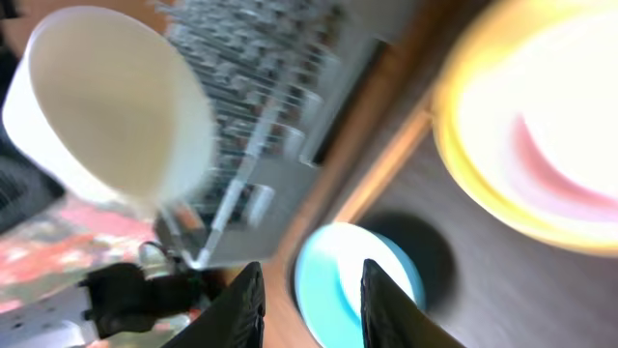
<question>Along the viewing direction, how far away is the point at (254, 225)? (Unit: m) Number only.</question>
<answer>0.361</answer>
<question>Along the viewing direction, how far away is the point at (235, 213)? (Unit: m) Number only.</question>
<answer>0.341</answer>
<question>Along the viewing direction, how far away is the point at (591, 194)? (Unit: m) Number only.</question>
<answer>0.202</answer>
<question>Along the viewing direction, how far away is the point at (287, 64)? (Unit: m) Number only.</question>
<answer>0.408</answer>
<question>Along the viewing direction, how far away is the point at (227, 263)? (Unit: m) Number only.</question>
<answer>0.376</answer>
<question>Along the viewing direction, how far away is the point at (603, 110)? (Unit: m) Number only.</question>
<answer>0.202</answer>
